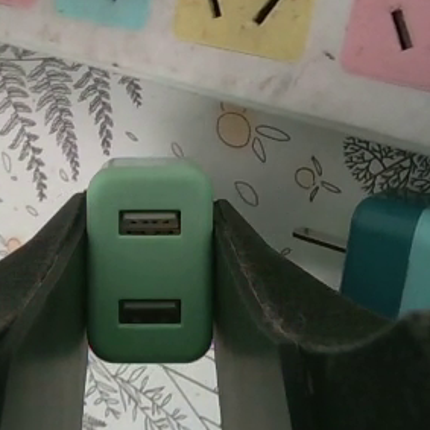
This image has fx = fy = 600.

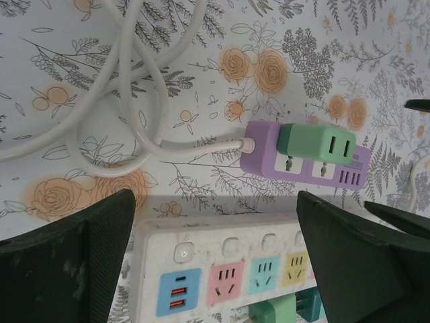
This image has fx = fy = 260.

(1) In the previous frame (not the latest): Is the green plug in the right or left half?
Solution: left
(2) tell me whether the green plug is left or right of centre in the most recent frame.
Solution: right
